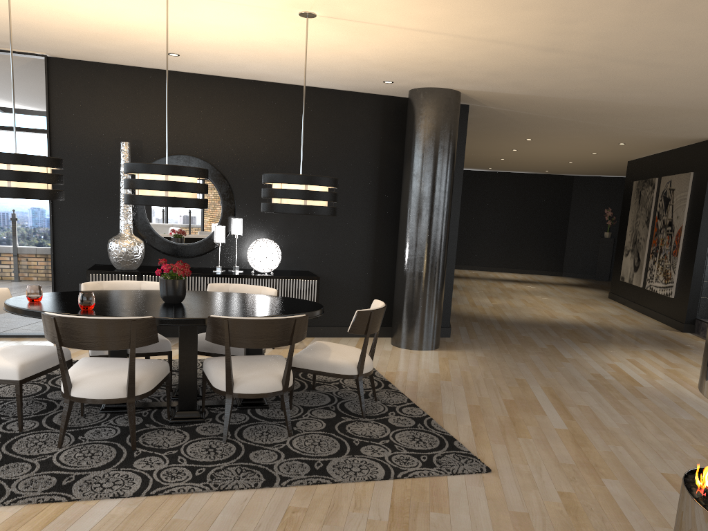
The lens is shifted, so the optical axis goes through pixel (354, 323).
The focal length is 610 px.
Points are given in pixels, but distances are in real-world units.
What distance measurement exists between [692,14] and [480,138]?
21.1 feet

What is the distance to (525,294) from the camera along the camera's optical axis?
12.3 m

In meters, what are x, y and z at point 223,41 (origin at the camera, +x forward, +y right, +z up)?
(4.92, -1.05, 2.27)

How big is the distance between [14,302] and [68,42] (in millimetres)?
2690

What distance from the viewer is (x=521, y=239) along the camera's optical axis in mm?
16876

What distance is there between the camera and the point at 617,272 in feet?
39.8

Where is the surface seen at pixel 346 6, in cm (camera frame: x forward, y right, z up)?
(388, -5, 202)

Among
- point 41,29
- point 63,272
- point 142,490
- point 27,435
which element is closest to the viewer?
point 142,490

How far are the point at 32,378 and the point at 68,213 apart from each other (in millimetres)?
2872

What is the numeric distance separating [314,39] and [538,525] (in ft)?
12.5

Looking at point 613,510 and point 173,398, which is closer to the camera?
point 613,510

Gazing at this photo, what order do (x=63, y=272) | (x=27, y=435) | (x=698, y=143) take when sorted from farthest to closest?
(x=698, y=143) → (x=63, y=272) → (x=27, y=435)

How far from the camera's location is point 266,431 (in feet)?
13.0

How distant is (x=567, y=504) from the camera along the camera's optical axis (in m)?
3.24

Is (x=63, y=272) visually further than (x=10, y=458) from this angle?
Yes

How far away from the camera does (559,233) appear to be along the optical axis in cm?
1673

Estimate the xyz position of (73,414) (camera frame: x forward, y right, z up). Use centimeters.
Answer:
(408, -187, -60)

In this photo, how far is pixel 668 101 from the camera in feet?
20.4

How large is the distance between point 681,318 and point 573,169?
6804mm

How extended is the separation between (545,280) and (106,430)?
44.2 feet

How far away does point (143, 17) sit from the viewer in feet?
14.4

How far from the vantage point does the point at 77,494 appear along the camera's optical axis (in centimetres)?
300

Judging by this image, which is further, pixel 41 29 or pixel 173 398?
pixel 41 29
